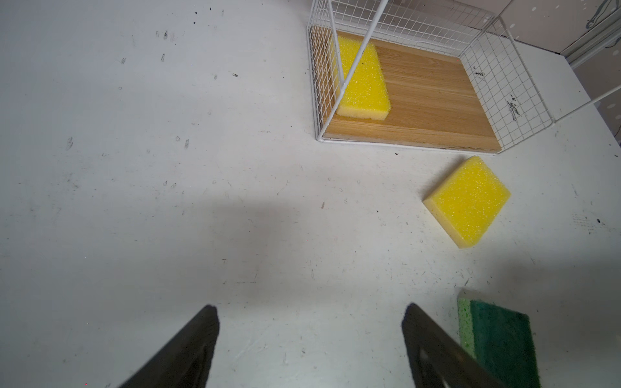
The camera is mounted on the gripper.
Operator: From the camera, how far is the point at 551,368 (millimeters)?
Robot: roughly 243 mm
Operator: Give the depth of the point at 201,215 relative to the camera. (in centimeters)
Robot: roughly 21.1 cm
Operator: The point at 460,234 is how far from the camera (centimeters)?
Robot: roughly 25.8 cm
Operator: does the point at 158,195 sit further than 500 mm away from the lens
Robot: no
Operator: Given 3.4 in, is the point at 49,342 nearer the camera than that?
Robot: no
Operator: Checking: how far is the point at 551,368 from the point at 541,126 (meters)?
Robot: roughly 0.389 m
